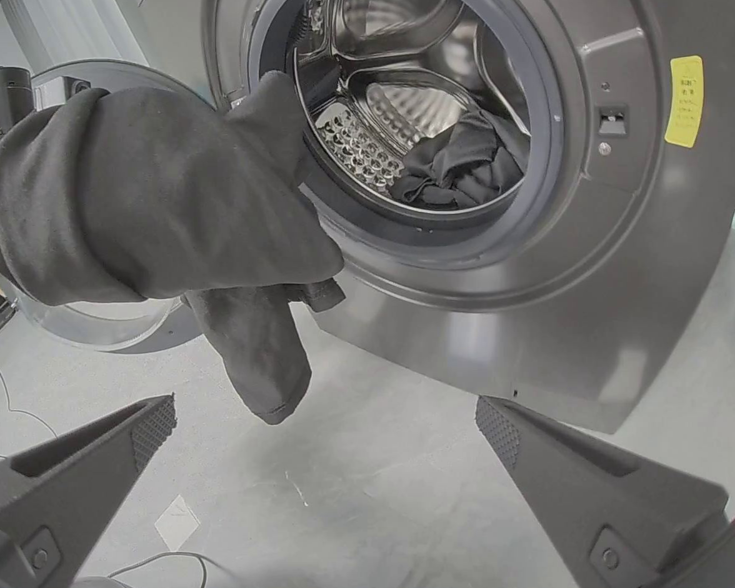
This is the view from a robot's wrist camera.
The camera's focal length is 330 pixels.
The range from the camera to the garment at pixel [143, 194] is 10.6 cm.
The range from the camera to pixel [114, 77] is 24.4 cm.
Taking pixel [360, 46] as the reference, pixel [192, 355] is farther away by 36.3 cm.
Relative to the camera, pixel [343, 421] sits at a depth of 60.1 cm.
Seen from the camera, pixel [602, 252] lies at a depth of 23.9 cm.
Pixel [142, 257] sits 11.5 cm from the camera.
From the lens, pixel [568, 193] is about 22.3 cm away.
